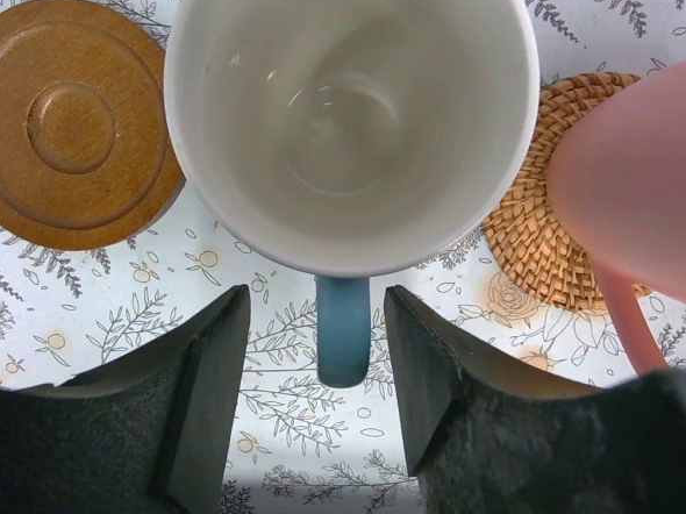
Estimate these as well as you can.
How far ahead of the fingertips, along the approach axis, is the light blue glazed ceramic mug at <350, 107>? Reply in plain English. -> Along the gripper's pointing direction, the light blue glazed ceramic mug at <350, 107> lies ahead of the fingertips by 8.5 centimetres.
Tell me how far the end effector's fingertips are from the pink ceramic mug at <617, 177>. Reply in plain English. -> The distance separating the pink ceramic mug at <617, 177> from the fingertips is 10.0 centimetres.
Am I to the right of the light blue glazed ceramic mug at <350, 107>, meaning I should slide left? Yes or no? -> no
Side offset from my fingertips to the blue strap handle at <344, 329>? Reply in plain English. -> The off-center distance of the blue strap handle at <344, 329> from the gripper centerline is 0.7 centimetres to the right.
